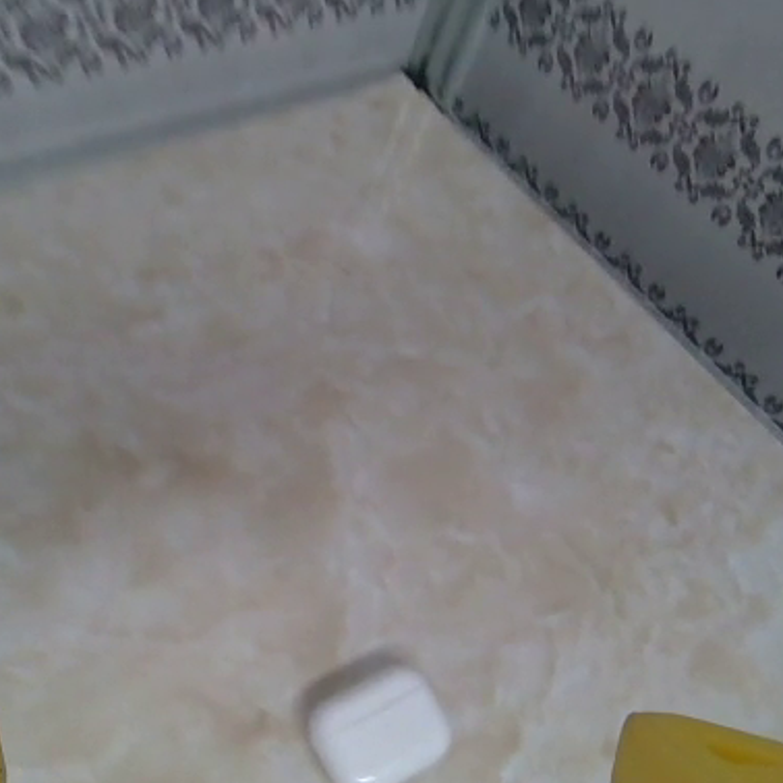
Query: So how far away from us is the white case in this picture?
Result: 13.6 in
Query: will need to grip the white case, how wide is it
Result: 2.2 in
